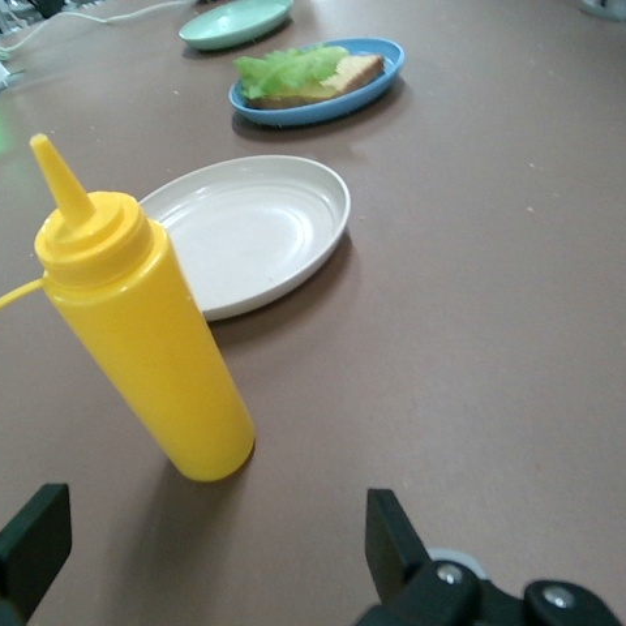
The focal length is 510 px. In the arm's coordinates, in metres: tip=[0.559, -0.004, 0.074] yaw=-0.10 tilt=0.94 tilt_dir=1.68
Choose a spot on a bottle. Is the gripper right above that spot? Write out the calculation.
Bottle: pixel (115, 283)
Going straight down, the gripper lands at: (279, 577)
Offset right in the picture ≈ -0.020 m
Offset up in the picture ≈ 0.049 m
Picture right, in the arm's axes = (cos(yaw), sin(yaw)) = (cos(-0.10), sin(-0.10)) = (0.995, -0.100)
Picture up, in the arm's axes = (-sin(yaw), cos(yaw)) = (0.100, 0.995)
Move = offset right × picture right + offset up × picture up = -0.020 × (0.995, -0.100) + 0.049 × (0.100, 0.995) = (-0.015, 0.051) m
New position = tip + move = (0.559, -0.004) + (-0.015, 0.051) = (0.544, 0.047) m
Length of the move = √((-0.015)² + 0.051²) = 0.053 m
Lined up (within 0.02 m)? 0.053 ≥ 0.02, so no
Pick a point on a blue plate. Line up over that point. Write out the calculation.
Blue plate: pixel (341, 104)
Going straight down, the gripper lands at: (279, 577)
Offset right in the picture ≈ 0.085 m
Offset up in the picture ≈ 0.431 m
Picture right, in the arm's axes = (cos(yaw), sin(yaw)) = (cos(-0.10), sin(-0.10)) = (0.995, -0.100)
Picture up, in the arm's axes = (-sin(yaw), cos(yaw)) = (0.100, 0.995)
Move = offset right × picture right + offset up × picture up = 0.085 × (0.995, -0.100) + 0.431 × (0.100, 0.995) = (0.128, 0.420) m
New position = tip + move = (0.559, -0.004) + (0.128, 0.420) = (0.687, 0.416) m
Length of the move = √(0.128² + 0.420²) = 0.439 m
Lined up already (within 0.02 m)? 0.439 ≥ 0.02, so no
